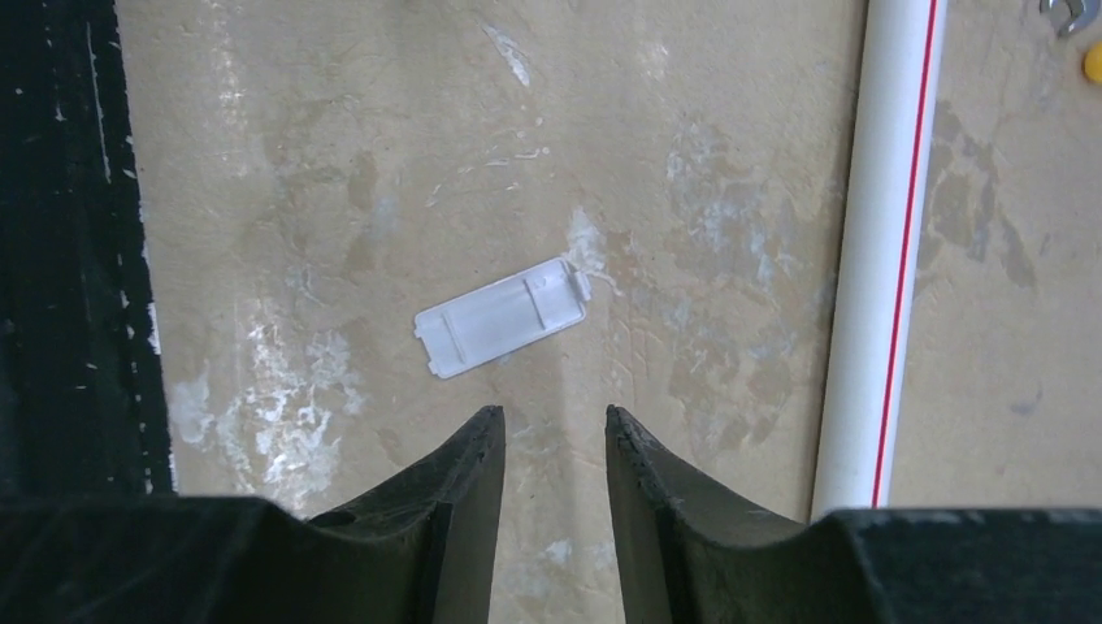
Operator: Give the depth of the small white cover @ x=476, y=328 relative to the camera. Answer in cm. Round it. Return JSON.
Robot: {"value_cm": 19}
Operator: The small white cover @ x=476, y=328, length end to end? Answer in cm. Round it. Return JSON.
Robot: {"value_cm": 6}
Operator: Does the small white cover @ x=476, y=328 have a width larger than 4 centimetres? Return JSON.
Robot: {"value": false}
